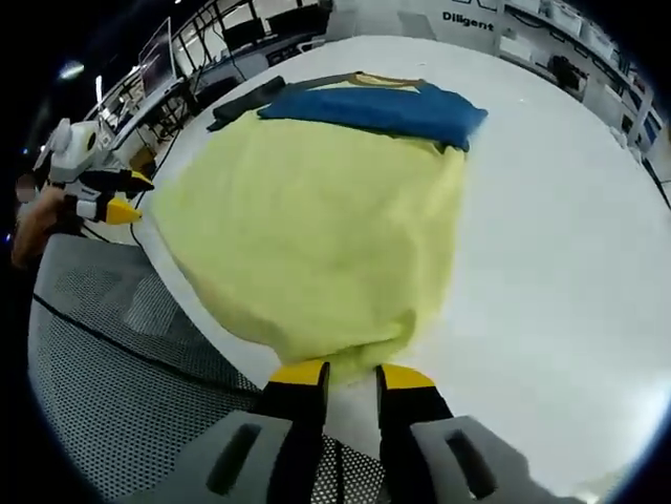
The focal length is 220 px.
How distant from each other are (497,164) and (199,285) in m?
0.301

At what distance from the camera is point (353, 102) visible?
0.231m

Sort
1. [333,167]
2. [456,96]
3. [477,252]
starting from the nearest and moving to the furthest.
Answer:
[477,252] → [333,167] → [456,96]

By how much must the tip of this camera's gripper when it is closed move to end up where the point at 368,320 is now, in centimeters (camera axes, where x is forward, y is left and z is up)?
(-0.1, -0.1, 2.2)

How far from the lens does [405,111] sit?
0.671 ft

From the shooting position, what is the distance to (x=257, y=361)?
128 mm

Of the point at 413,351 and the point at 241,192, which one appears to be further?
the point at 241,192

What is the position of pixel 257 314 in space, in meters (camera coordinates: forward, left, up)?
(0.139, 0.062, -0.035)

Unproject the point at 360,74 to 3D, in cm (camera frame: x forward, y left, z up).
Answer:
(29.2, -2.2, 34.3)

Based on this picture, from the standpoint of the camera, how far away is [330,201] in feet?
0.557

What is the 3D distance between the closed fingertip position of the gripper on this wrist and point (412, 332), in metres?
0.031

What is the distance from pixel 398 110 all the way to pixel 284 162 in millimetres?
143

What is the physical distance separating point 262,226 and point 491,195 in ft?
0.638

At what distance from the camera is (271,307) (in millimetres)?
140

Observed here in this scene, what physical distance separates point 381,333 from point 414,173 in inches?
5.18

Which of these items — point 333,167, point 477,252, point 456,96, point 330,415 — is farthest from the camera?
point 456,96

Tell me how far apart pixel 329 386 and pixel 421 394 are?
6.1 centimetres

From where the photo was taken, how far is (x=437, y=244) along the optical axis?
14.2 centimetres

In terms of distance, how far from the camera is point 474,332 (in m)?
0.116

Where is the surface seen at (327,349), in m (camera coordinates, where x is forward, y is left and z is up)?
(0.118, 0.011, -0.048)

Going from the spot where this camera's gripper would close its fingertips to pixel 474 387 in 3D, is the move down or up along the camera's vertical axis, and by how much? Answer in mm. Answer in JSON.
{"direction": "down", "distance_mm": 19}

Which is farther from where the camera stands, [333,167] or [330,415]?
[333,167]

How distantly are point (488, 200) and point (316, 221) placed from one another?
14.3 cm

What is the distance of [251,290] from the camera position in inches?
5.81

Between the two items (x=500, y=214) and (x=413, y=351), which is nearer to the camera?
(x=413, y=351)

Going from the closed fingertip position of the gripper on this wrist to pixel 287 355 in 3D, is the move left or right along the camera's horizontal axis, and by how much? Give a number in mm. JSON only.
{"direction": "left", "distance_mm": 48}

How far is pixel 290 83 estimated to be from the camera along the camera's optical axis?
323mm
